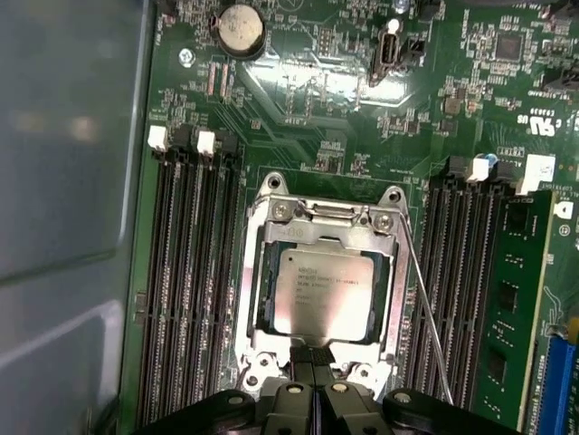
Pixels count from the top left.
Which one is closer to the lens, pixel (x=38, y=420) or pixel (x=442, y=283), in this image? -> pixel (x=38, y=420)
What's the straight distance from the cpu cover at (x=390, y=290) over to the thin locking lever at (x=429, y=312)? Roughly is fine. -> roughly 2cm
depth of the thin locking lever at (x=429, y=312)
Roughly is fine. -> roughly 16cm
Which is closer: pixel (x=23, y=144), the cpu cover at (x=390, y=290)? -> pixel (x=23, y=144)
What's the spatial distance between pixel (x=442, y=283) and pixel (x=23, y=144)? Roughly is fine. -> roughly 17cm
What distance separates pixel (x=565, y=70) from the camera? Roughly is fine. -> roughly 15cm
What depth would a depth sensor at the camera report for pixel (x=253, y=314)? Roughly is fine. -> roughly 17cm
